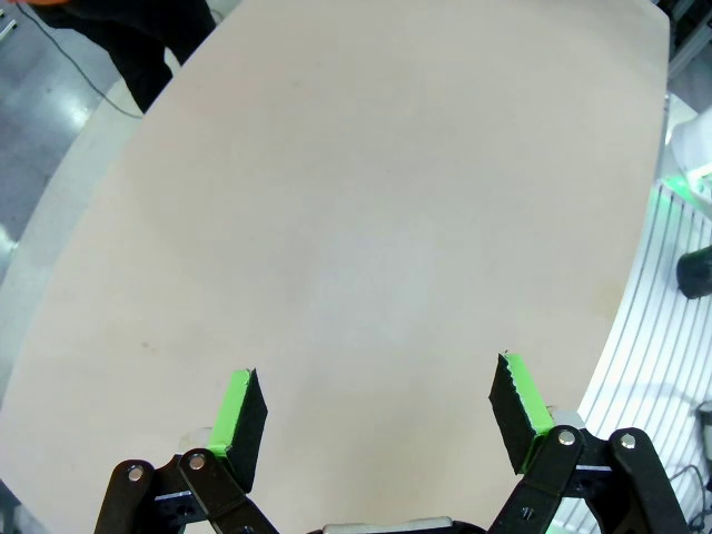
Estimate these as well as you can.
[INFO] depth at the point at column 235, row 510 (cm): 7.5
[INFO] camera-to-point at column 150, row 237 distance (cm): 41.2
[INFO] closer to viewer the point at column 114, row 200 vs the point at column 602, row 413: point at column 114, row 200
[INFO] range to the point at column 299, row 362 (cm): 38.2
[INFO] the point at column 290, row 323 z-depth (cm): 39.0
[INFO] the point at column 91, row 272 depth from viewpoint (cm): 40.6
